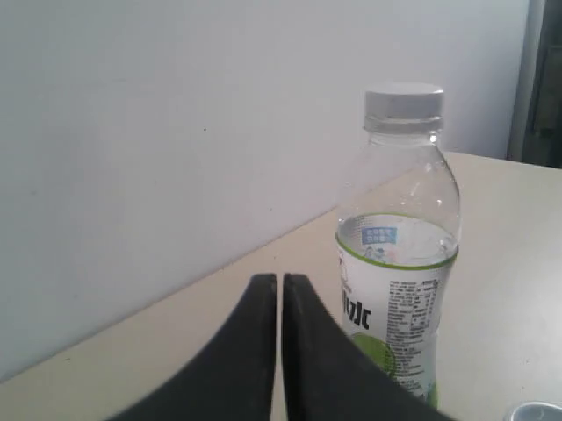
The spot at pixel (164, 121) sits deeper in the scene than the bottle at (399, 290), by seventeen centimetres.
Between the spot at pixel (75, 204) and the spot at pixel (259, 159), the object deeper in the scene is the spot at pixel (259, 159).
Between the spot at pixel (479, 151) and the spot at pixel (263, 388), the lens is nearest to the spot at pixel (263, 388).
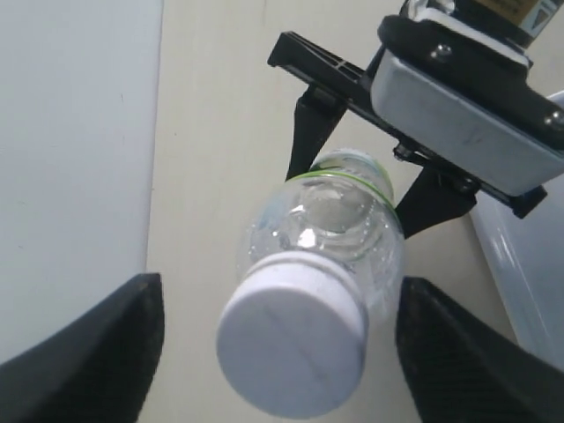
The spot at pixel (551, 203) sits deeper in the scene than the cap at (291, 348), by seventeen centimetres.
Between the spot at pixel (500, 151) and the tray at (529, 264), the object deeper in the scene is the tray at (529, 264).
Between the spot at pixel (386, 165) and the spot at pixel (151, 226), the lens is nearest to the spot at pixel (386, 165).
